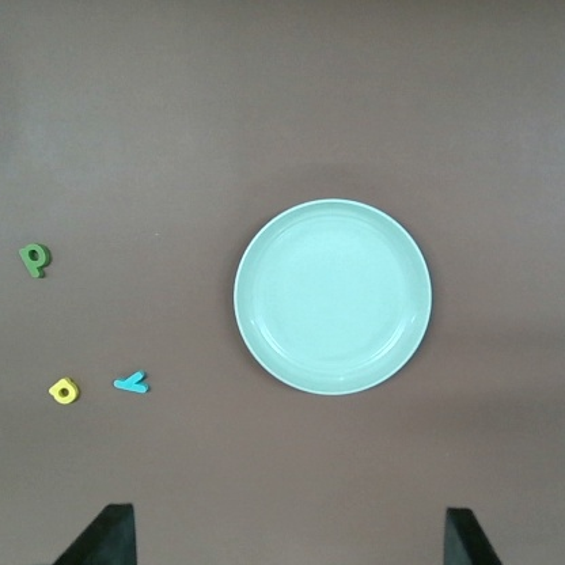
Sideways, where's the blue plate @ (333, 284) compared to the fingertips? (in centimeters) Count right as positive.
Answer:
1.9
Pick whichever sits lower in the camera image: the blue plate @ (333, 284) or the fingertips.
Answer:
The fingertips
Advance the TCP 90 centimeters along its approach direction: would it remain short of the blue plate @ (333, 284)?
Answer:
Nope
